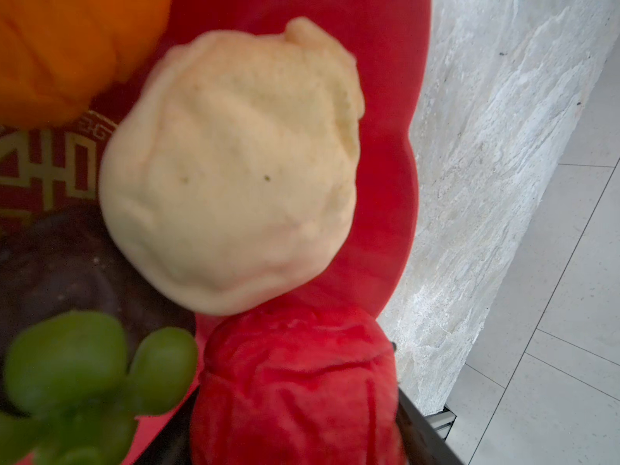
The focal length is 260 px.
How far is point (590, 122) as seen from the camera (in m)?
0.41

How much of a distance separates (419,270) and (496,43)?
0.576 feet

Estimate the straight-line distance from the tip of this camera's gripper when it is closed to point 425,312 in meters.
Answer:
0.21

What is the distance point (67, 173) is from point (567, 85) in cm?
45.9

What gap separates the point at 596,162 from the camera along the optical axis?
39.8 centimetres

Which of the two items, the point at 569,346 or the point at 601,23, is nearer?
the point at 601,23

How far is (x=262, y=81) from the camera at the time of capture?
5.5cm

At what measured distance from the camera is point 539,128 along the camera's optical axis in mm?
306

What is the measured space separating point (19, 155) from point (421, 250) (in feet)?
0.79

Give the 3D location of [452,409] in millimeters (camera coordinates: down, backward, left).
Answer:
(268, -420, -230)

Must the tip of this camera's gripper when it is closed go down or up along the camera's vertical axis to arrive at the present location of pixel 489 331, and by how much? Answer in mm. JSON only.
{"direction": "down", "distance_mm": 89}

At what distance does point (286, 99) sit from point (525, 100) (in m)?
0.31

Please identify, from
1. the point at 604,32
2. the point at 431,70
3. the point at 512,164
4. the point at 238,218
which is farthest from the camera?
the point at 604,32

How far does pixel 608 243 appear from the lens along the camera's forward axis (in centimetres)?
36.6

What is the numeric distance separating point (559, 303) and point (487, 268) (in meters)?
0.15

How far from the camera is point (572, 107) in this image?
34.8 centimetres

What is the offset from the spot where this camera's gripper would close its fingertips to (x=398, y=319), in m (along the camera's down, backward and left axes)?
(0.020, -0.146, -0.083)

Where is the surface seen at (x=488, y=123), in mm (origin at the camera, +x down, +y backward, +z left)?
(-88, -238, -156)

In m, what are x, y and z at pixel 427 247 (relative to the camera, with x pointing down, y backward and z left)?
(0.013, -0.236, -0.105)

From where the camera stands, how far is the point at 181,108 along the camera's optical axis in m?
0.05

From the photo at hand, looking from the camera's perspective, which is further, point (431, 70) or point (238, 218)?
point (431, 70)

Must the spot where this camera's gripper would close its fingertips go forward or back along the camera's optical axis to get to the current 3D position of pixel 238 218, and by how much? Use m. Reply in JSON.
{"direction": "back", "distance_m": 0.037}

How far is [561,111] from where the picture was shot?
0.33 m

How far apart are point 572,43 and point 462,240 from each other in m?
0.23

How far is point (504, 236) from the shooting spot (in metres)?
0.34

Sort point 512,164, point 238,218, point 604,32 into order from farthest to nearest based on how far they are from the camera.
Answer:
point 604,32, point 512,164, point 238,218

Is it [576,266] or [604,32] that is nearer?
[604,32]
